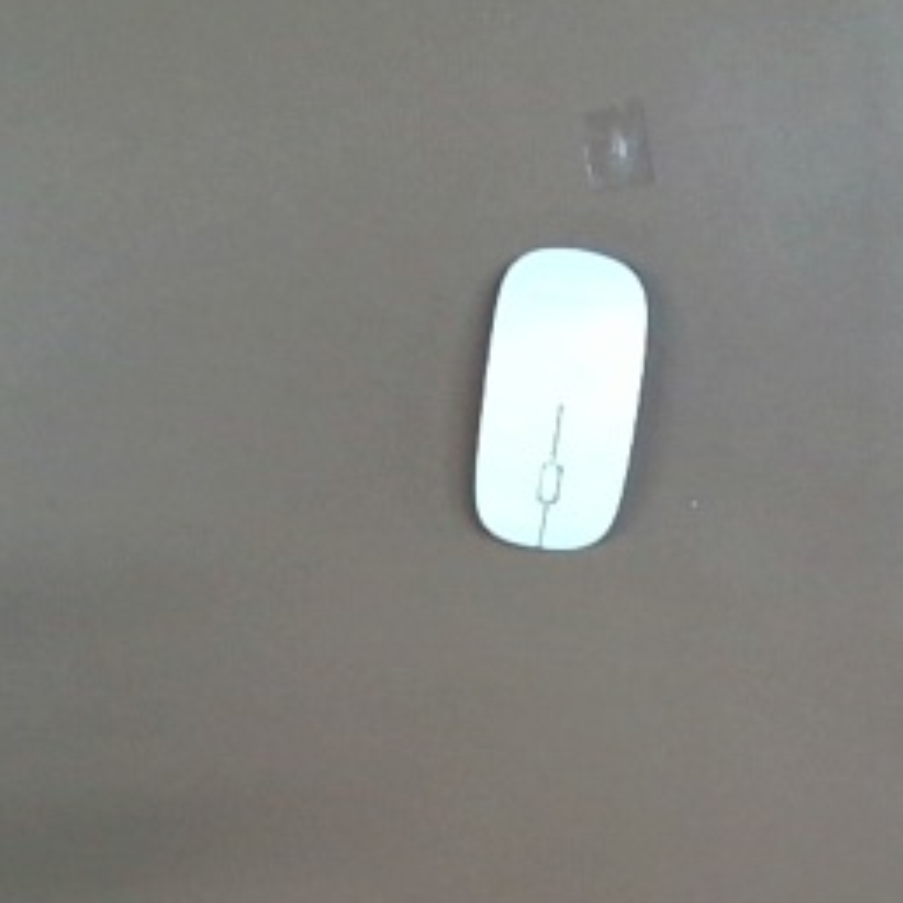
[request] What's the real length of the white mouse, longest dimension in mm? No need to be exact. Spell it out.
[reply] One hundred thirteen millimetres
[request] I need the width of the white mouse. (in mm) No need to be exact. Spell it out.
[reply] Fifty-eight millimetres
